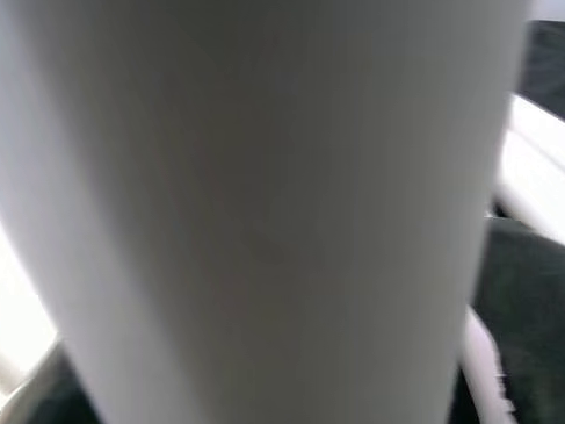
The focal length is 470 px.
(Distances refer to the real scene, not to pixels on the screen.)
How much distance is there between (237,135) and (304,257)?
0.045 ft

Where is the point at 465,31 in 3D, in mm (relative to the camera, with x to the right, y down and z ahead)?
(16, -16, 41)

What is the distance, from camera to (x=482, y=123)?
0.152 ft

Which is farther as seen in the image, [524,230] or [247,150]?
[524,230]

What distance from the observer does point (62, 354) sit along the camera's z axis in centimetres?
5.9

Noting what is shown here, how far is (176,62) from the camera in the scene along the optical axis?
4.0cm

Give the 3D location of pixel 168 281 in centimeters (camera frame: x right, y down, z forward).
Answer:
(-1.2, 0.7, 4.9)

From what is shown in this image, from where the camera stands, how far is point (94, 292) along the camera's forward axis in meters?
0.052

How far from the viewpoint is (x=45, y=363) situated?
0.059 m

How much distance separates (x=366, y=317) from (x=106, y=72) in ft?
0.115

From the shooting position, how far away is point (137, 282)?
1.97 inches

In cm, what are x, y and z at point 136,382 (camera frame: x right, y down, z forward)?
(-1.7, 2.0, 5.7)

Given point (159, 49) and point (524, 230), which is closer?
point (159, 49)

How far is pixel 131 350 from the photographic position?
54 mm

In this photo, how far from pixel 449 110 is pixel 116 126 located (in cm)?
3.1

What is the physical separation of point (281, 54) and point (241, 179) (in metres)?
0.012

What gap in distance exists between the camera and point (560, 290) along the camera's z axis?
2.27 inches

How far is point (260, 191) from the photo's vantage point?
4.4 centimetres
